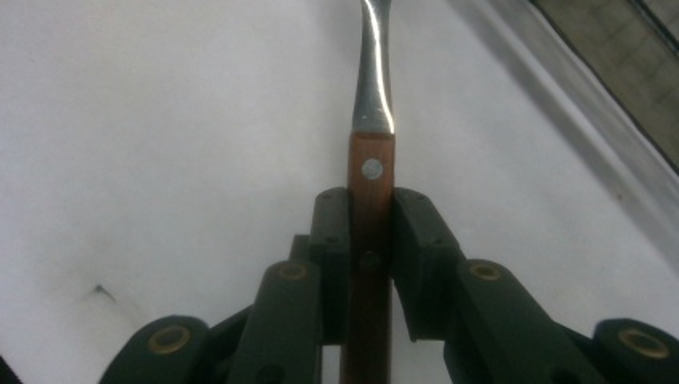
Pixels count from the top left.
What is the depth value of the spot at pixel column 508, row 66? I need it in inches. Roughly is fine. 5 inches
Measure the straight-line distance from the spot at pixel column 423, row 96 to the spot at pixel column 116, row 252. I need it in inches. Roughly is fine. 5 inches
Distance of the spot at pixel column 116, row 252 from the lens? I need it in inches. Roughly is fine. 5 inches
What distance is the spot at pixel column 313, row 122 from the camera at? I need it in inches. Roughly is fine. 5 inches
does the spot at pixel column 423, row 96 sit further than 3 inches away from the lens yes
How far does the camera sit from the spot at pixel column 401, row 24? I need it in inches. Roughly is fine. 5 inches
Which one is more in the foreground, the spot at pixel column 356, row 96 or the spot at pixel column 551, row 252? the spot at pixel column 356, row 96
